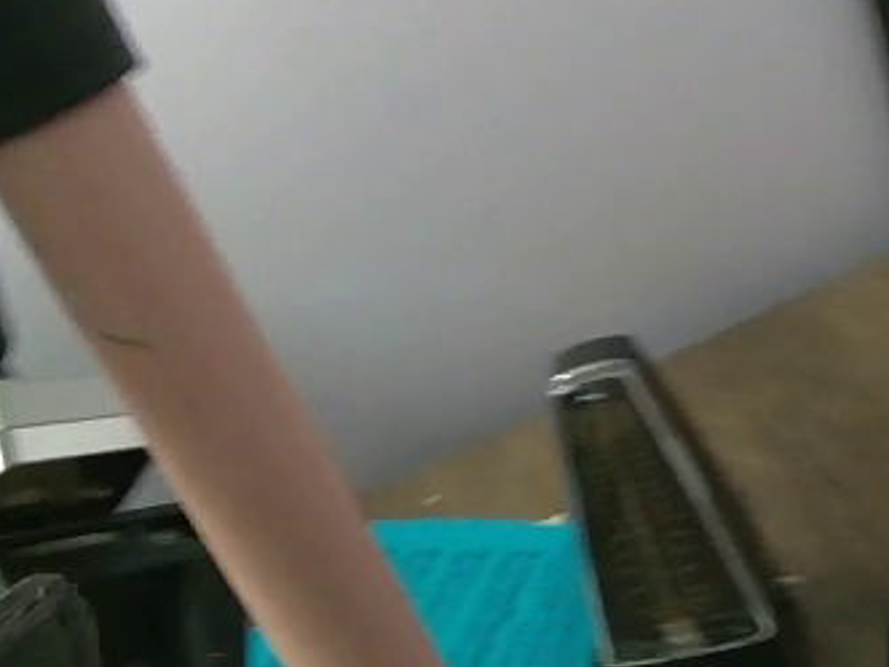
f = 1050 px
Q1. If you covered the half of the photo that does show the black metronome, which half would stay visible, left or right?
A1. Left

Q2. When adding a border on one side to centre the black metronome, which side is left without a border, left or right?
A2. Left

